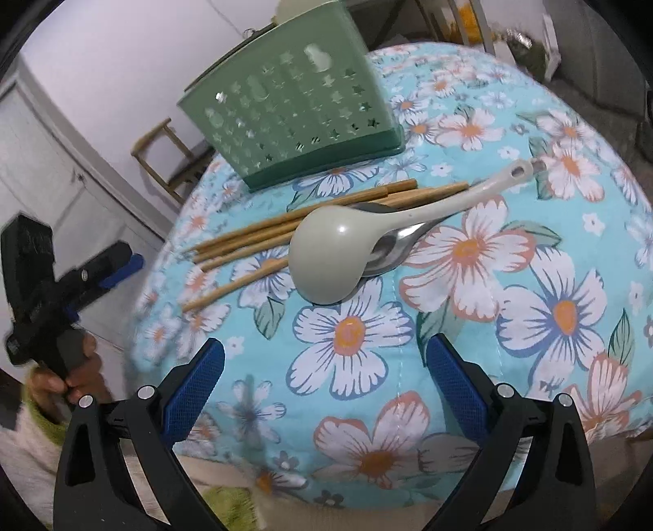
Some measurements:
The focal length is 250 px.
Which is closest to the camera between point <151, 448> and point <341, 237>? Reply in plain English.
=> Pretty sure it's point <151, 448>.
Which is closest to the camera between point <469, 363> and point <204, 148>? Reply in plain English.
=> Pretty sure it's point <469, 363>.
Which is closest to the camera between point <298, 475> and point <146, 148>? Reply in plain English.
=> Pretty sure it's point <298, 475>.
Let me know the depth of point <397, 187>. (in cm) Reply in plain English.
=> 16.1cm or so.
